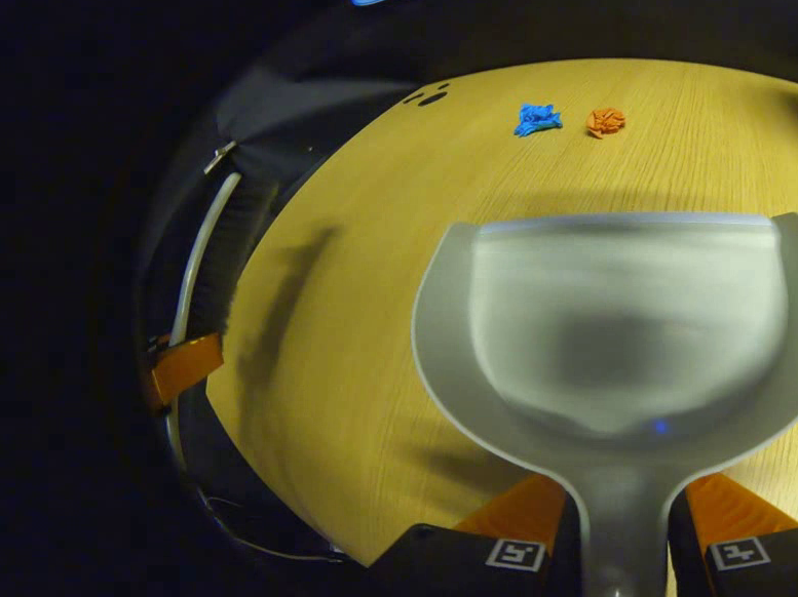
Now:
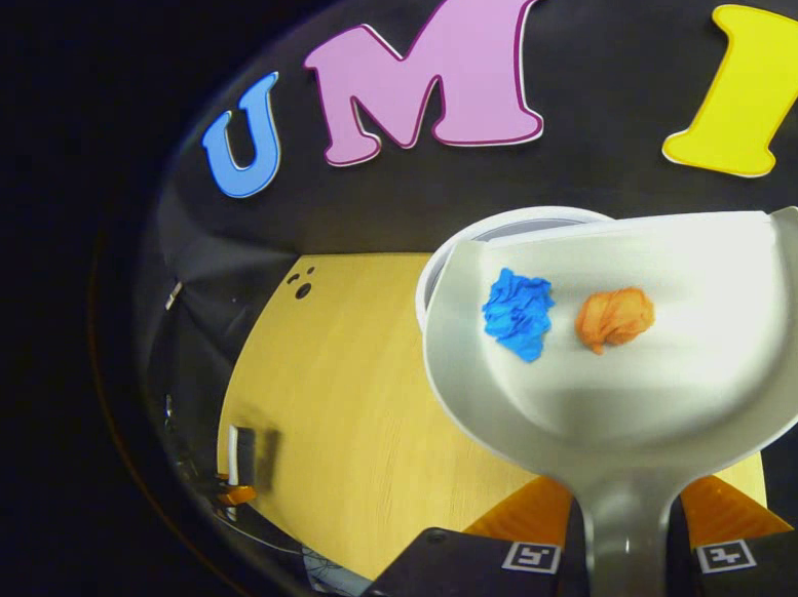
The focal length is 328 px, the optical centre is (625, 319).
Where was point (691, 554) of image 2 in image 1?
on the gripper
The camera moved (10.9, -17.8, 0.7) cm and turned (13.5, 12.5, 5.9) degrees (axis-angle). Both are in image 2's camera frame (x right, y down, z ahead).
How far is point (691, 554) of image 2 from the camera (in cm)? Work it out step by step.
Match in image 1: it moves with the camera, so can't triangulate
Depth ≈ 6.5 cm
